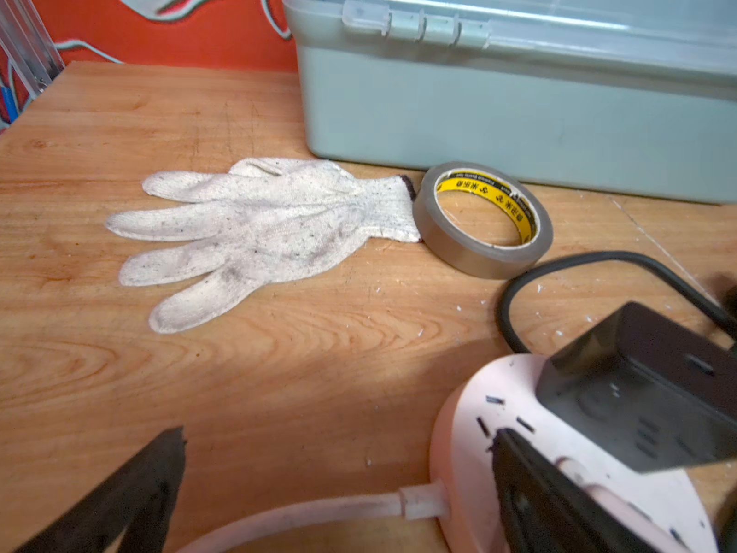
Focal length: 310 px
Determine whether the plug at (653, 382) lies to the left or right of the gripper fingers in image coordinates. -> Right
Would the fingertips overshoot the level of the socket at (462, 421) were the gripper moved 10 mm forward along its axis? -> No
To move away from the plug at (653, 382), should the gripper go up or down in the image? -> Down
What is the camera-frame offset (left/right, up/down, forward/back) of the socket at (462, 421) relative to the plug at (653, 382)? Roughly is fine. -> 49 mm to the left, then 27 mm down, then 33 mm forward
